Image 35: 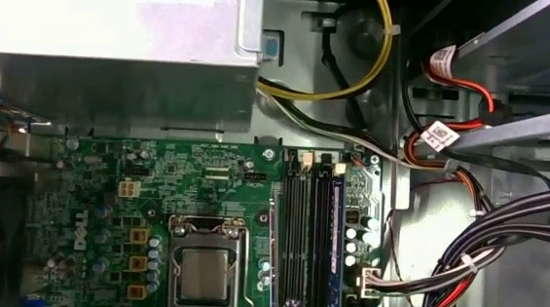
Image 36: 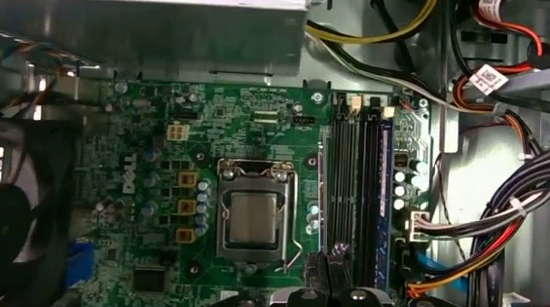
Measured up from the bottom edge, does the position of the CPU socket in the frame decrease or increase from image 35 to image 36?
increase

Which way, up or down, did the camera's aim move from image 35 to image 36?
down

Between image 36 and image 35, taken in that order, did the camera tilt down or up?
up

